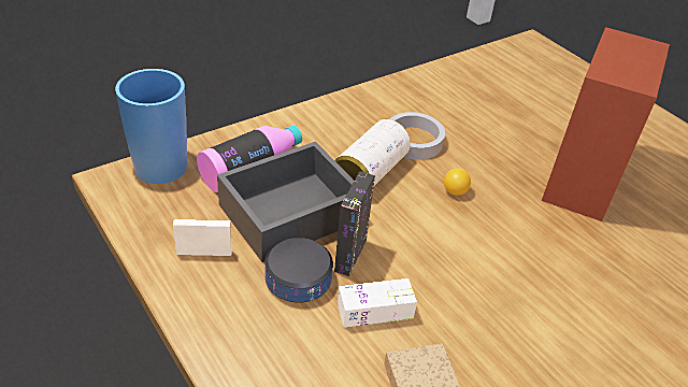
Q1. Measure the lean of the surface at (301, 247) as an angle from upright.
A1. 90°

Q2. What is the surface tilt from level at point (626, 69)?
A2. 0°

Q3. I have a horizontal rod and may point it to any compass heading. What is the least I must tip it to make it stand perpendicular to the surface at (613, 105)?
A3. 0°

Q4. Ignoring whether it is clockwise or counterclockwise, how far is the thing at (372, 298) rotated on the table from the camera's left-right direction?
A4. 12°

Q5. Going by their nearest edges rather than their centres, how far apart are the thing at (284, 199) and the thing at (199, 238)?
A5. 2.4 cm

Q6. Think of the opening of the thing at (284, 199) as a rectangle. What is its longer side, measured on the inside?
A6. 14.1 cm

